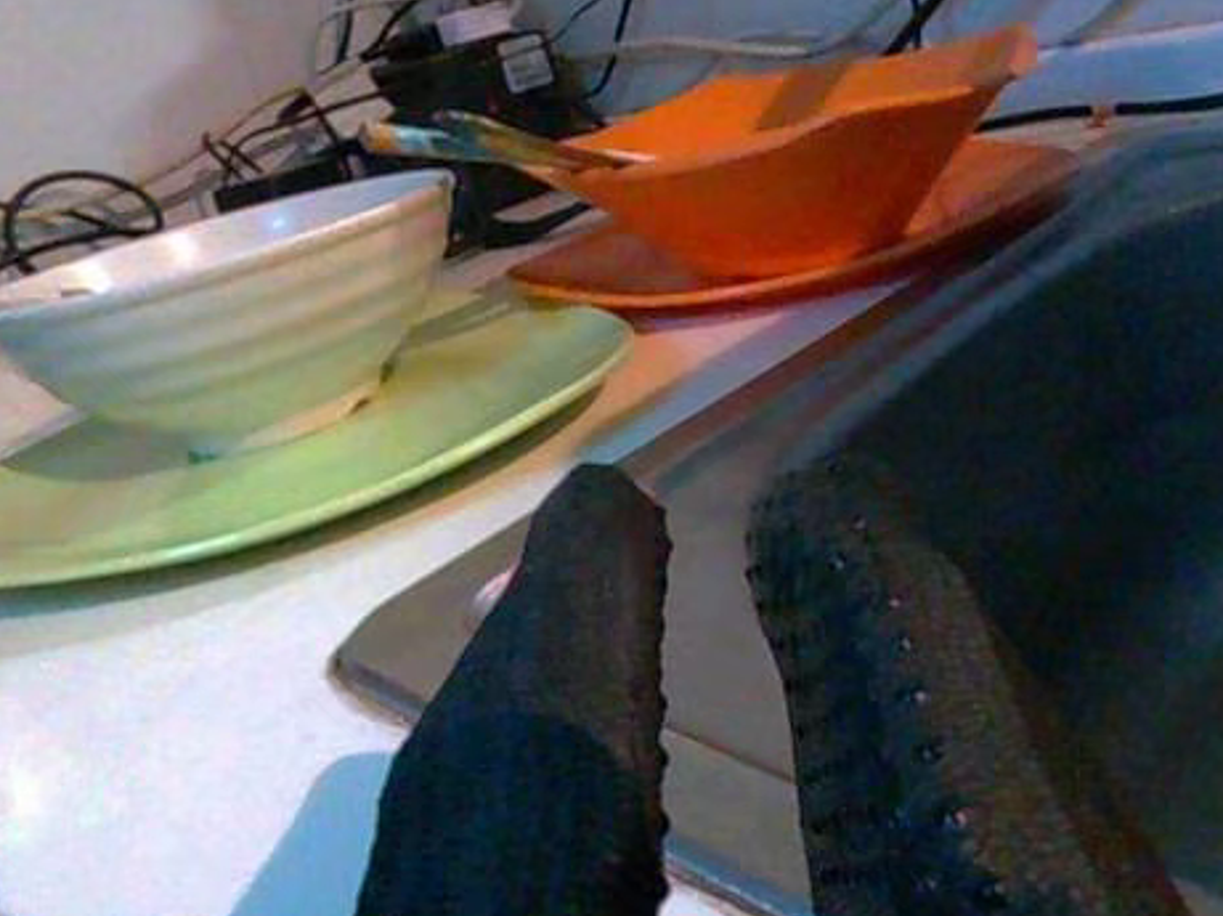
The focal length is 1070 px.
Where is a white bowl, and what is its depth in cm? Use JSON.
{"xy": [234, 333], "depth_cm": 30.8}
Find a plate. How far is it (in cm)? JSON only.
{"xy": [99, 500], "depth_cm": 32.9}
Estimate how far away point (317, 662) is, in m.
0.218
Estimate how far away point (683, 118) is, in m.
0.479
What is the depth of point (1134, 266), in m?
0.362
